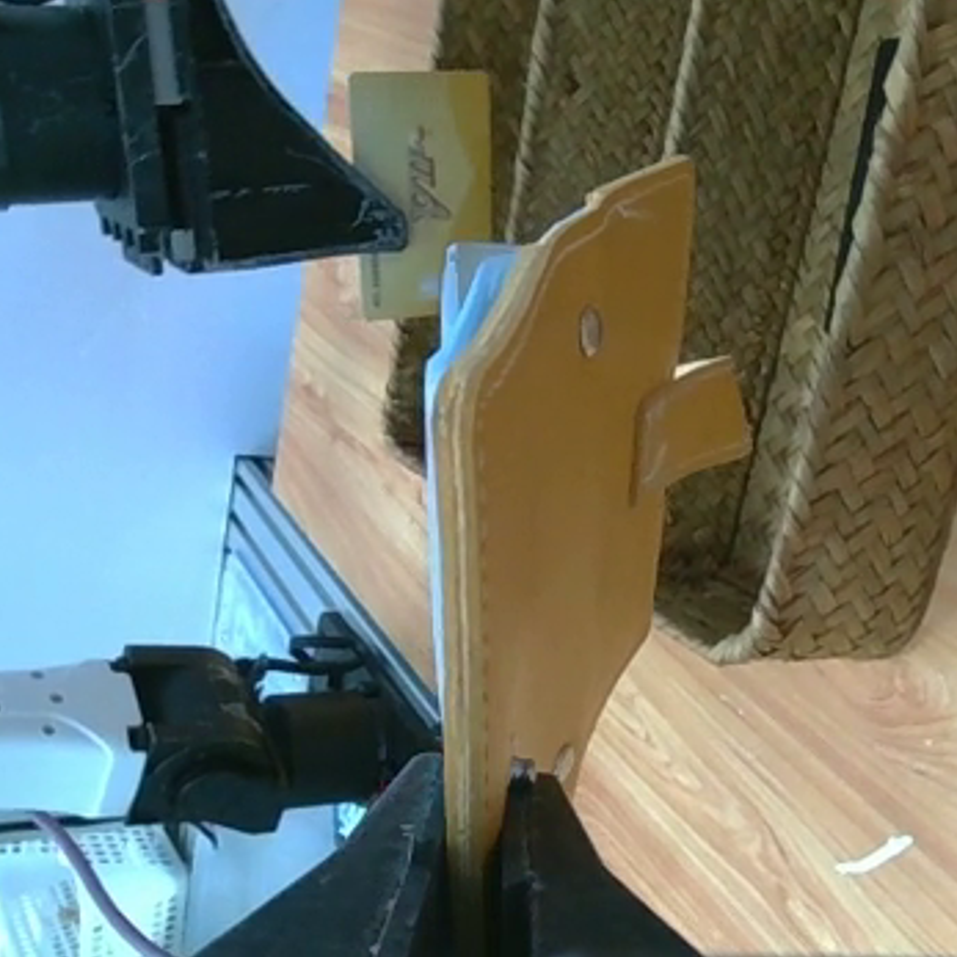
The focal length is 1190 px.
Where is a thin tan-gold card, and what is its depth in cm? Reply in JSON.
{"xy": [417, 139], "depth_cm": 43.3}
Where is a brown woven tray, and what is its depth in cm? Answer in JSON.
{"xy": [903, 373], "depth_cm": 30.2}
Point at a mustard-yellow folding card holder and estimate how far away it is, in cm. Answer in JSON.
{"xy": [544, 539], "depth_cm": 13.3}
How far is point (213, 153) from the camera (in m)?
0.376
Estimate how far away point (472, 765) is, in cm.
11.7
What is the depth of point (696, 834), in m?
0.441
